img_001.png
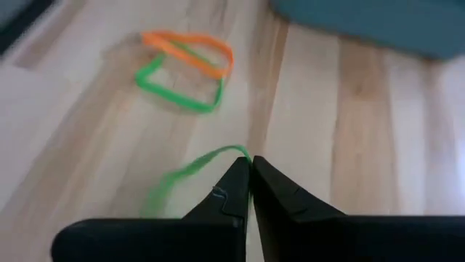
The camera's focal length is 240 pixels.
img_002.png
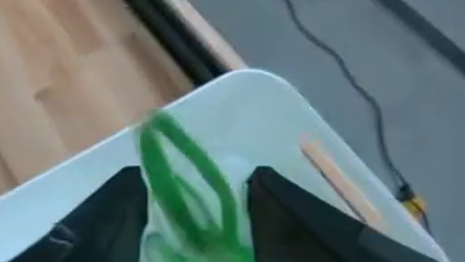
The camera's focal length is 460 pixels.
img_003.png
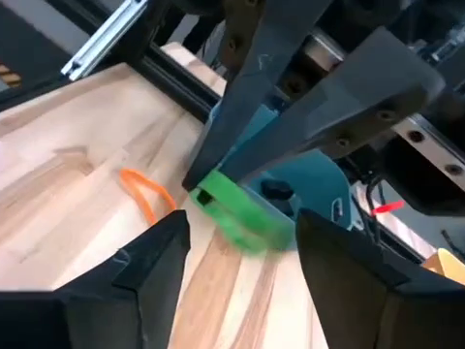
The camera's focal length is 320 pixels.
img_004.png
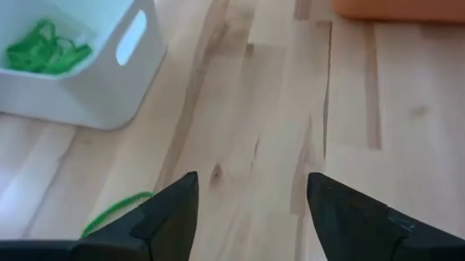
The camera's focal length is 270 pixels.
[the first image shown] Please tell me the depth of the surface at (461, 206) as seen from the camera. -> 14.5cm
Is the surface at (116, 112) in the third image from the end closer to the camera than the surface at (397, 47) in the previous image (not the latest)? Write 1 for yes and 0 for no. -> 0
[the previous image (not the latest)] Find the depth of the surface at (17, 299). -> 3.3cm
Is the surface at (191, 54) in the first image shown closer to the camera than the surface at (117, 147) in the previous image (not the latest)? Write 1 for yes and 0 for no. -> 1
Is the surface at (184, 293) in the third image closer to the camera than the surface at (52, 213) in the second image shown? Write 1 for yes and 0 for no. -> 0
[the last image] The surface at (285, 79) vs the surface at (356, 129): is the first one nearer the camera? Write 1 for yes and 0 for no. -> 0
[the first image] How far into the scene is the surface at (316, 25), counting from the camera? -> 19.9cm
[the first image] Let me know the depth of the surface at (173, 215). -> 12.7cm
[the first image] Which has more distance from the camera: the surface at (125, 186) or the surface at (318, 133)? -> the surface at (318, 133)
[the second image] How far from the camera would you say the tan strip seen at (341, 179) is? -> 23.4cm
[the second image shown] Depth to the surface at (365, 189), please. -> 22.4cm
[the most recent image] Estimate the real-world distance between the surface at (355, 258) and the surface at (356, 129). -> 17.5cm
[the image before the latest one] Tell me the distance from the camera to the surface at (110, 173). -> 30.9cm
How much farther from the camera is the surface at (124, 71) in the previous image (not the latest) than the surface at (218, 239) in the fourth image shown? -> 24.7cm
